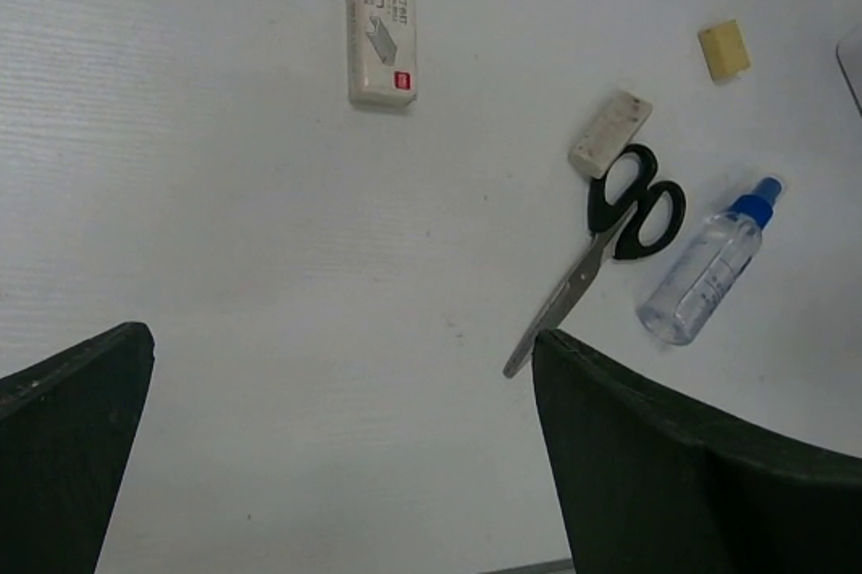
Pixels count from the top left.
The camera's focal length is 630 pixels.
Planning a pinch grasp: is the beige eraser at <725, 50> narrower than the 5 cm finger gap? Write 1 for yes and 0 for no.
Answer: 1
